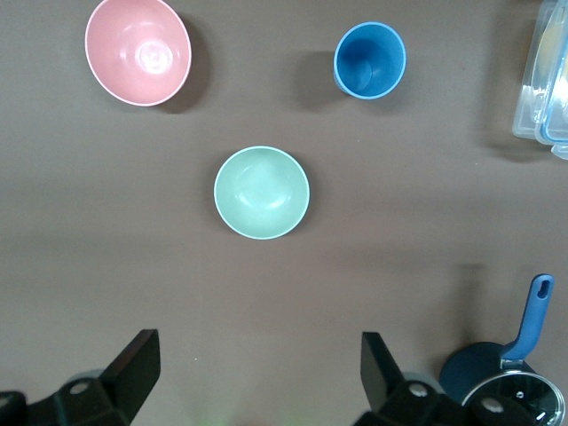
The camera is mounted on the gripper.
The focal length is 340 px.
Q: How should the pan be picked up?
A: Grip it firmly by its handle and keep it level.
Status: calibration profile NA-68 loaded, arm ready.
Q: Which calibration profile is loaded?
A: NA-68
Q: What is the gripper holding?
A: Nothing
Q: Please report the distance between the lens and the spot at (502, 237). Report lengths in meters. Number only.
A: 0.565
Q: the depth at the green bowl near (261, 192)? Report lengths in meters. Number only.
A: 0.532
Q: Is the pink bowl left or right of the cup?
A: Left
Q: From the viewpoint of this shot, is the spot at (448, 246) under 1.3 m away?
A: yes
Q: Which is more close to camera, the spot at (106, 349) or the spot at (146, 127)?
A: spot at (146, 127)
